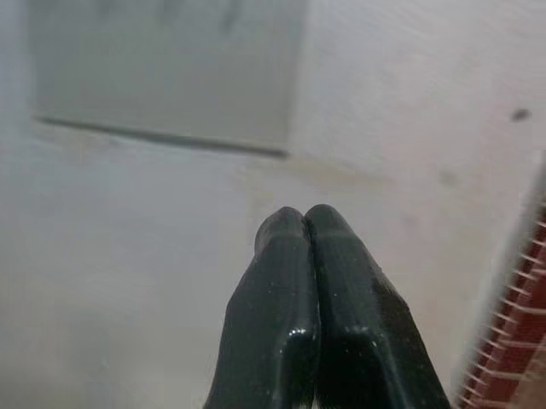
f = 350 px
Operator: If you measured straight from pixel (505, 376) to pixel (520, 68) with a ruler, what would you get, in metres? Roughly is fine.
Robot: 0.35
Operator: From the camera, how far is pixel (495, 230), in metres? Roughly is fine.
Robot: 0.36
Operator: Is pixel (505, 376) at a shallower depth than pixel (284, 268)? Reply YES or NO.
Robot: NO
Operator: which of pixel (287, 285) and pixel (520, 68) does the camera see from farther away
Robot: pixel (520, 68)
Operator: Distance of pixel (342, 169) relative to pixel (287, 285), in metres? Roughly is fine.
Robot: 0.31
